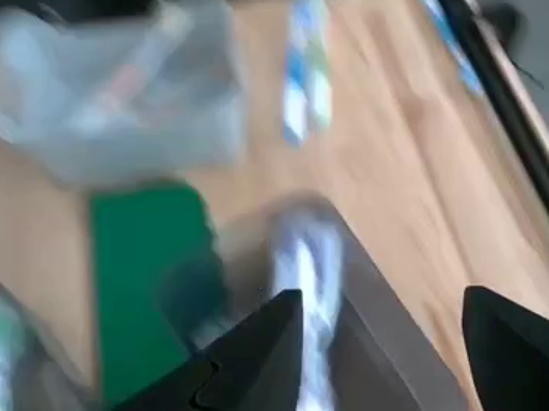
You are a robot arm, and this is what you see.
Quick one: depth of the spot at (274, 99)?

51.7 cm

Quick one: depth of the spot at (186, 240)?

44.6 cm

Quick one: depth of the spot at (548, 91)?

159.3 cm

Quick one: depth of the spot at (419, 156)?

47.3 cm

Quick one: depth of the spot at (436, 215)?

44.1 cm

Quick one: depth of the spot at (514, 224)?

43.1 cm

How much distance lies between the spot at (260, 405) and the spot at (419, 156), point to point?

43.4 cm

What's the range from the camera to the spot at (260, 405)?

7.0 cm

